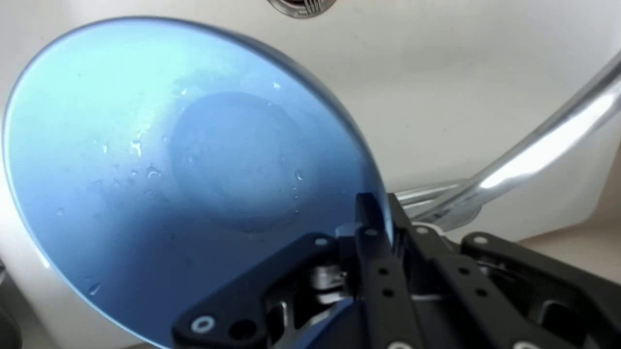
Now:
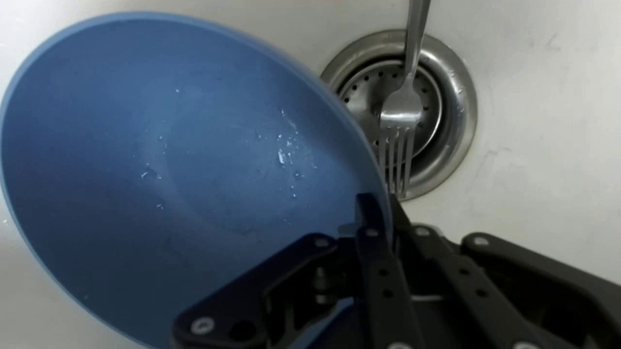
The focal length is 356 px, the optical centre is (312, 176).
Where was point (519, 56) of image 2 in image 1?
out of view
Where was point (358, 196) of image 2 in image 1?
on the gripper
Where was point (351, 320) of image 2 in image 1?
on the gripper
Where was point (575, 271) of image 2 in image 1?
on the gripper
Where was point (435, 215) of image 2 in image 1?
[341, 14]
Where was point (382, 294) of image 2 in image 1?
on the gripper
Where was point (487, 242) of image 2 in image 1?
on the gripper
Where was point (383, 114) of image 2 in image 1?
out of view
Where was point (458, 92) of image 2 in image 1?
out of view
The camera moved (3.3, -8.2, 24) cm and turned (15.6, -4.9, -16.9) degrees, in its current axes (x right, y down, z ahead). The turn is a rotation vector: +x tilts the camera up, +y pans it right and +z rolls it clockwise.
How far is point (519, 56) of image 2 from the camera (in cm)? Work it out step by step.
Same point in image 1: out of view, so can't triangulate
Depth by eye: about 22.3 cm
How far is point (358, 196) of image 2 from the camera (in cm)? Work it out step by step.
Same point in image 1: it moves with the camera, so can't triangulate
Depth by eye: about 16.2 cm
